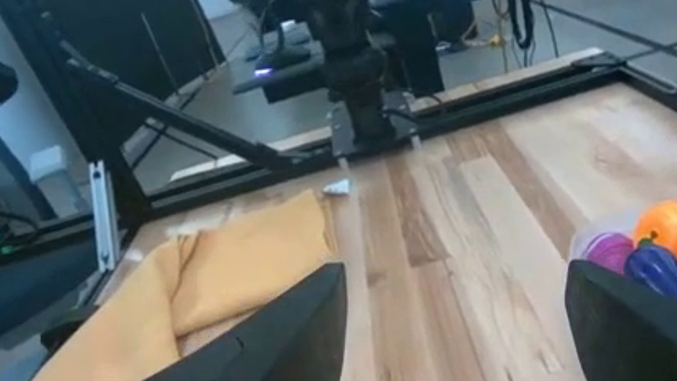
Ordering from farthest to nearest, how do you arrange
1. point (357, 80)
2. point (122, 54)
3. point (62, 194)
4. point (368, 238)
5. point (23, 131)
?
point (122, 54) → point (23, 131) → point (62, 194) → point (357, 80) → point (368, 238)

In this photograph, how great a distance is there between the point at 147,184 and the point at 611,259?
2.392 ft

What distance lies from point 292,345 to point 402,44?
110.5 centimetres

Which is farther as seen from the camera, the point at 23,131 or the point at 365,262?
the point at 23,131

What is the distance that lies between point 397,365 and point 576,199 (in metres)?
0.254

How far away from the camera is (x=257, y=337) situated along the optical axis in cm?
7.4

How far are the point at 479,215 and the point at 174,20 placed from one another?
208.22 inches

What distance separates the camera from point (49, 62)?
703 millimetres

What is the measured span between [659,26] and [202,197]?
368.3 centimetres

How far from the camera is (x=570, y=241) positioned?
0.455m

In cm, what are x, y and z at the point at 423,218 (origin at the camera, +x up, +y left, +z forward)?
(-3.1, -9.4, 57.0)

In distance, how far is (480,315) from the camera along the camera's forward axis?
16.43 inches

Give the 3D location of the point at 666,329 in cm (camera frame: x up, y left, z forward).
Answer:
(-1.9, -4.5, 6.7)

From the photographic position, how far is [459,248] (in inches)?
19.83

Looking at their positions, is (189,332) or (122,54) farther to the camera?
(122,54)

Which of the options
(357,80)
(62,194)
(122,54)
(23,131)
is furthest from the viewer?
(122,54)

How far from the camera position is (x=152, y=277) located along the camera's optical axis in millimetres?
580

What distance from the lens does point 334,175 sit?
0.749 meters

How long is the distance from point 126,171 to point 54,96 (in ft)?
0.418

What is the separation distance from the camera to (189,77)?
535.9cm

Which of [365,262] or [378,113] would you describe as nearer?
[365,262]

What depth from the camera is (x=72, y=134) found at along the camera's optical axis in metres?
0.746

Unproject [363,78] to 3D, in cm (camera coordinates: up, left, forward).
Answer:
(14.8, -3.6, 70.6)
